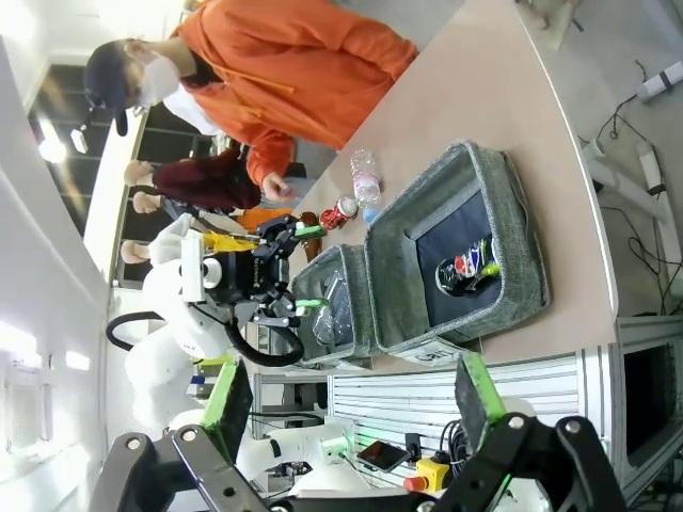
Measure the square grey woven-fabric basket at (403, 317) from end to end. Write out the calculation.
Physical size ≈ 23.8 cm
Endpoints: (426, 169), (469, 339)
Size in the image = √((469 − 426)² + (339 − 169)²) = 175 px
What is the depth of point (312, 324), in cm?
97.1
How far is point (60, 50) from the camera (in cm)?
333.8
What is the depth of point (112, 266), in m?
5.192
